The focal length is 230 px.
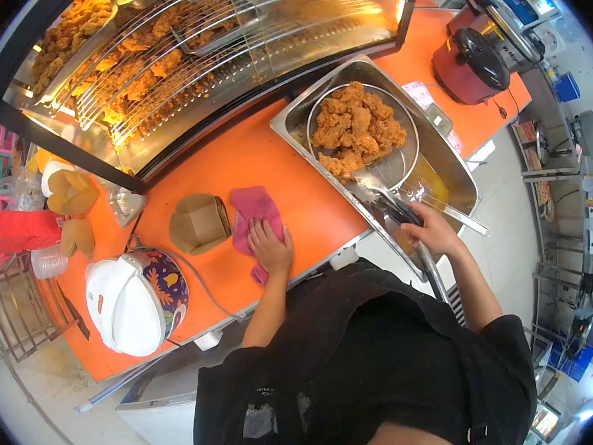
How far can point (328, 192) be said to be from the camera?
631 millimetres

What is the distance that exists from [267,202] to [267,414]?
1.592 ft

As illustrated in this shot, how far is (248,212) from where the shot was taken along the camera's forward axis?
58.7 centimetres

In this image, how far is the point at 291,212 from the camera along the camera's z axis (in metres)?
0.636

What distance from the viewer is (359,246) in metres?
1.421

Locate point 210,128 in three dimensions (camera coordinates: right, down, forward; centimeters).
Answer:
(-19.3, -21.2, 45.7)

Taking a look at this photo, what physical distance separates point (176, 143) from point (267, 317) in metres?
0.427

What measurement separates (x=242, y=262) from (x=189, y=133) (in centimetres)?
36.0

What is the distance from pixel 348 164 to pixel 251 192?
0.250 meters

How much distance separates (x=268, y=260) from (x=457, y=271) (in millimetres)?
428

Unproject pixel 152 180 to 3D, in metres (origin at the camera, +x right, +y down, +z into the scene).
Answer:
(-0.362, -0.108, 0.486)

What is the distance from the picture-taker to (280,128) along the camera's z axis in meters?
0.456

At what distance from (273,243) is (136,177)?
0.382 meters

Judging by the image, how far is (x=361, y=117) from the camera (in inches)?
18.62

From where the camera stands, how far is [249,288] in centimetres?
61.1

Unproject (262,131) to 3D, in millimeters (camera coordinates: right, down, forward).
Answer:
(-94, -254, 598)

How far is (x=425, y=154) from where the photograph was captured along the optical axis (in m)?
0.565

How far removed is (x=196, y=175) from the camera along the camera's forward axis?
632mm
